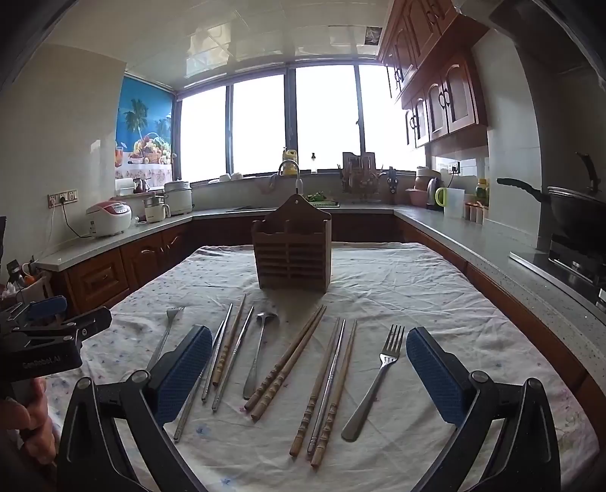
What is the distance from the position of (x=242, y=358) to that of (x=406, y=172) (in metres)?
2.126

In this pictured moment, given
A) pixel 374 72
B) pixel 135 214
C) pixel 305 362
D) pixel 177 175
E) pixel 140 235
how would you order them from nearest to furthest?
1. pixel 305 362
2. pixel 140 235
3. pixel 135 214
4. pixel 374 72
5. pixel 177 175

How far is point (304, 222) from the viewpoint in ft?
1.565

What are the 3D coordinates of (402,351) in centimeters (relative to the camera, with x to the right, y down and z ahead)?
(12.3, 11.9, 26.8)

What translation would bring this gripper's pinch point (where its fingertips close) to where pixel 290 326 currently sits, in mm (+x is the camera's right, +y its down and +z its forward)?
(-27, 64, 211)

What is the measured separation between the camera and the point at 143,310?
37.0cm

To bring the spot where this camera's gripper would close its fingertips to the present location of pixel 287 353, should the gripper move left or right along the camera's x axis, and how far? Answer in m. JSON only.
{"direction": "left", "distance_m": 0.027}

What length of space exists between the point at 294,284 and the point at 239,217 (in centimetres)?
121.0

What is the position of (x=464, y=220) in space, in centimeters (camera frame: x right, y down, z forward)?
(78.2, -19.7, 96.8)

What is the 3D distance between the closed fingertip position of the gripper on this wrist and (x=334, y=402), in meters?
0.131

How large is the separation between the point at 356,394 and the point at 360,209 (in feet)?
4.323

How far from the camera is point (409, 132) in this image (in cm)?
163.2

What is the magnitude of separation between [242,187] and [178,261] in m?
0.942

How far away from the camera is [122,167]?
142.0 cm

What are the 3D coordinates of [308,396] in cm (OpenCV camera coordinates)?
(0.1, 14.2, 21.3)

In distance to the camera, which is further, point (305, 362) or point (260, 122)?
point (260, 122)

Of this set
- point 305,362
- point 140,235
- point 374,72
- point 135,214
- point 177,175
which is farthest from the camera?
point 177,175

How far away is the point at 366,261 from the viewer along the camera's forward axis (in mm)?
612

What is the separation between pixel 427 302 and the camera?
0.377m

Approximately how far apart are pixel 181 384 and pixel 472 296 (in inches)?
18.64

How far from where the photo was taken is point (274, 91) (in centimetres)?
189.5

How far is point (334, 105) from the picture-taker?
1.881 metres

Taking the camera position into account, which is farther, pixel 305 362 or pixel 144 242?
pixel 144 242

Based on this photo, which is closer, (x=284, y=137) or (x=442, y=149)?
(x=442, y=149)

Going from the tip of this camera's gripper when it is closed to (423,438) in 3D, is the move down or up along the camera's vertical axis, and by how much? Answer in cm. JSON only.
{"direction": "down", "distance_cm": 12.3}

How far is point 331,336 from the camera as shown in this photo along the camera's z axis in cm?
31.4

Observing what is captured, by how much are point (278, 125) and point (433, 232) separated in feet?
6.232
